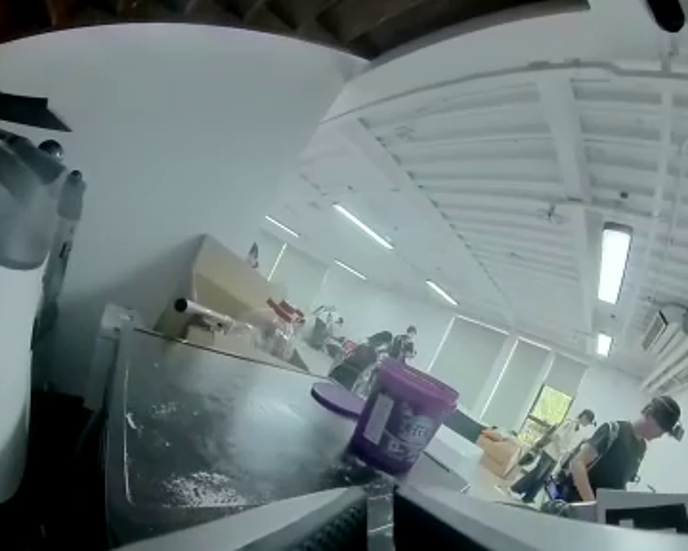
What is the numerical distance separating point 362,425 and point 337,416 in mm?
125

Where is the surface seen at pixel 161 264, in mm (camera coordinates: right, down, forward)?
(-908, -85, 1371)

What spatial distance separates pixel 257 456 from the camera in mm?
305

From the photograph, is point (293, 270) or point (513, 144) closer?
point (513, 144)

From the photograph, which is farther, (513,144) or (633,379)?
(633,379)

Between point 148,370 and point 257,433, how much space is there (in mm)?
200

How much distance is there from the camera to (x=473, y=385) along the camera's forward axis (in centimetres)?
371.9

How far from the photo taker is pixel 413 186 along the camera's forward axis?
309.1 cm

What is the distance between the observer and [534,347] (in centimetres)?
358.9

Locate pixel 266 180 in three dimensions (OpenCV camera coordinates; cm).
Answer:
(-42.3, -52.5, 161.2)

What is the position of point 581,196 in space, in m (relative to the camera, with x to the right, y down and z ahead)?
(1.530, -0.612, 1.579)

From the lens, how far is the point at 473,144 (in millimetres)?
2102

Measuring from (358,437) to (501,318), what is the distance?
158.57 inches

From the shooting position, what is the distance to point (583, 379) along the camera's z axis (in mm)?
3183

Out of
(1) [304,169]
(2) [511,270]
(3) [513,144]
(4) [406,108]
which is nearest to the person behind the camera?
(3) [513,144]

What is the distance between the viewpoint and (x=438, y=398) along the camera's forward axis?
1.373 ft

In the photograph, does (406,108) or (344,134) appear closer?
(406,108)

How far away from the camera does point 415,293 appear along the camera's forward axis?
446.2 centimetres

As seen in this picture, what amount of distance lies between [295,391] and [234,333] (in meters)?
0.53

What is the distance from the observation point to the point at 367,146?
2659 mm

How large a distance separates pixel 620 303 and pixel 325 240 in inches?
164.68

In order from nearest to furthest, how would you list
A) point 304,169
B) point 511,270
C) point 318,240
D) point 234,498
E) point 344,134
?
point 234,498 < point 344,134 < point 511,270 < point 304,169 < point 318,240

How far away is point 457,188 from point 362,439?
281.1 centimetres
